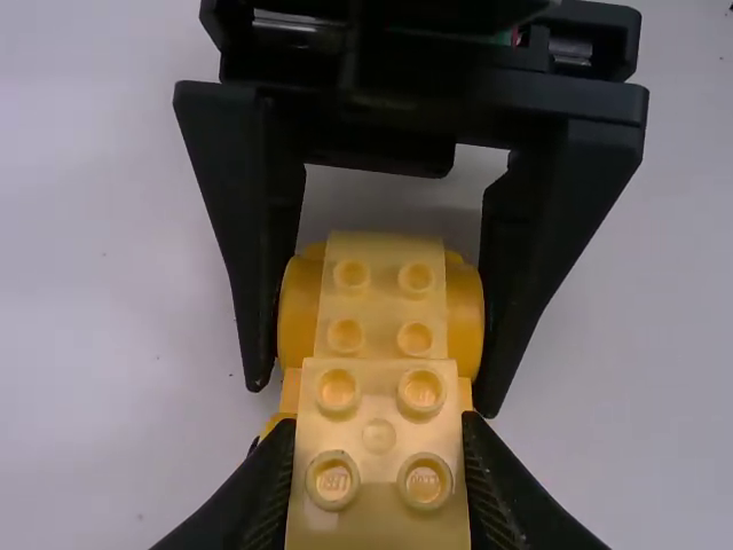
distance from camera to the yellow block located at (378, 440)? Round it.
The camera is 8 cm from the yellow block located at (378, 440).
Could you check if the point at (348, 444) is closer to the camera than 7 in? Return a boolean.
True
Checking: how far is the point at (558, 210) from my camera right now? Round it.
Estimated at 10 cm.
